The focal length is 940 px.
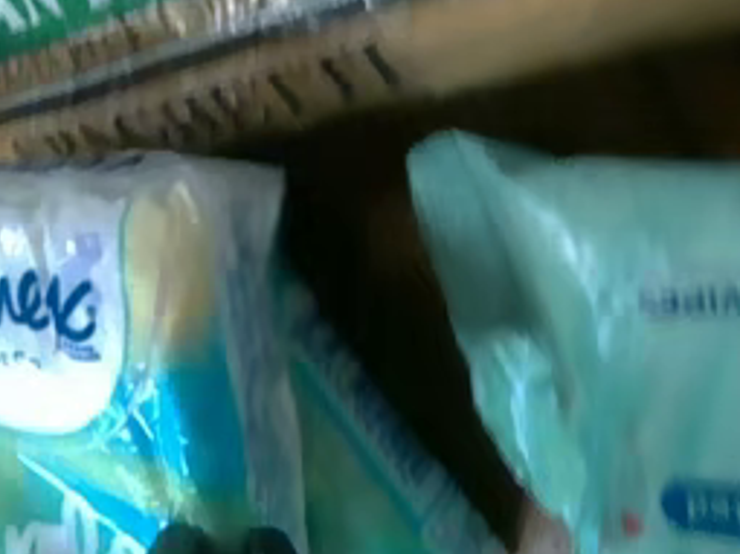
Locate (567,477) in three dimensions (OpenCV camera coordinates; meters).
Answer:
(0.018, 0.019, 0.095)

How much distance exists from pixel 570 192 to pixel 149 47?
0.046 meters

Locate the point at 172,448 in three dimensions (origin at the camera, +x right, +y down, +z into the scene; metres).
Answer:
(-0.019, 0.016, 0.088)

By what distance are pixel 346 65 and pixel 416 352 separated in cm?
4.9

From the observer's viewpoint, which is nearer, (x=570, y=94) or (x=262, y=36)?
(x=262, y=36)

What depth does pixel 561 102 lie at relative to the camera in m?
0.115

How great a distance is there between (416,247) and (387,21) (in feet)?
0.140

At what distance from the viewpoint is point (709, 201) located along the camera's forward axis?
0.089m

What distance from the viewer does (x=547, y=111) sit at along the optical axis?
116 millimetres

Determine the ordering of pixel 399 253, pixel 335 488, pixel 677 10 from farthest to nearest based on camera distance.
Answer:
pixel 399 253
pixel 335 488
pixel 677 10

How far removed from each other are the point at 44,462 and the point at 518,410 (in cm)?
4.9

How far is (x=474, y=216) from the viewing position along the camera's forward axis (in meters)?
0.105

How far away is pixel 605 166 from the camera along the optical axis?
0.097 m

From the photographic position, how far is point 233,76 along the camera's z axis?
0.100 m

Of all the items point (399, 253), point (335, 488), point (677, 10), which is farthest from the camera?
point (399, 253)

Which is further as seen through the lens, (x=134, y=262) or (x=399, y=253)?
(x=399, y=253)

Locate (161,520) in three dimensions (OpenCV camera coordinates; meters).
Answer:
(-0.021, 0.024, 0.091)

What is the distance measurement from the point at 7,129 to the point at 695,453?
86 mm

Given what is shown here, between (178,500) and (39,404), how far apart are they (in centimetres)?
1.8

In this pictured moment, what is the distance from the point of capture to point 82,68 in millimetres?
104

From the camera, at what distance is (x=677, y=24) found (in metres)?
0.087

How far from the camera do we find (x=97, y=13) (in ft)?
0.325

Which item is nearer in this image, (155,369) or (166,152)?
(155,369)
